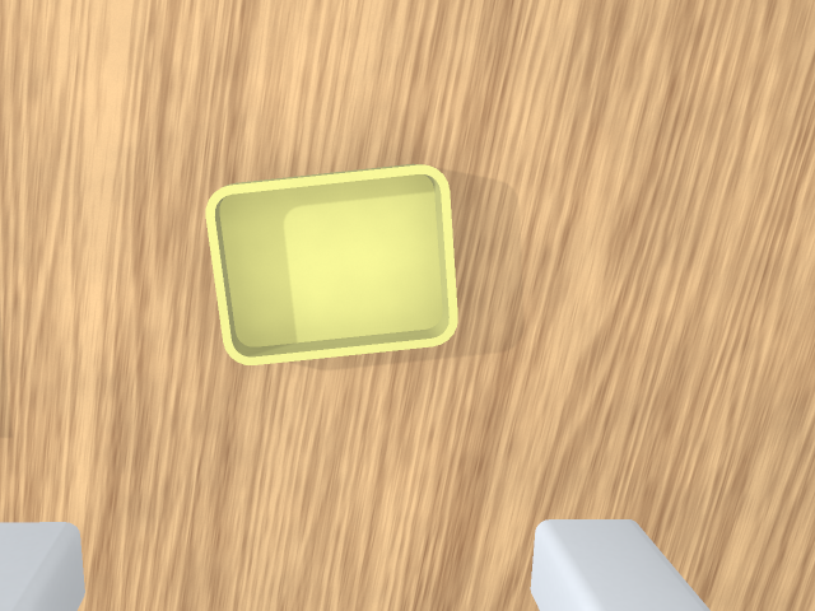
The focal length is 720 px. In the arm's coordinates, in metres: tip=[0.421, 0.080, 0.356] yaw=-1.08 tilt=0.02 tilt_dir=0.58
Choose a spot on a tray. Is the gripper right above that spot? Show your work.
Tray: at (334, 264)
Going straight down, the gripper lands at: (309, 253)
Offset right in the image: about 0.013 m
Offset up in the image: about -0.005 m
Image right, in the arm's axes = (cos(yaw), sin(yaw)) = (cos(-1.08), sin(-1.08)) = (0.471, -0.882)
Image up, in the arm's axes = (-sin(yaw), cos(yaw)) = (0.882, 0.471)
Move = offset right * image right + offset up * image up = 0.013 * (0.471, -0.882) + (-0.005) * (0.882, 0.471) = (0.002, -0.014) m
Goal = tip + move = (0.421, 0.080) + (0.002, -0.014) = (0.423, 0.066) m
Length of the move = sqrt(0.002^2 + (-0.014)^2) = 0.014 m
Lined up (within 0.02 m)? 0.014 < 0.02, so yes
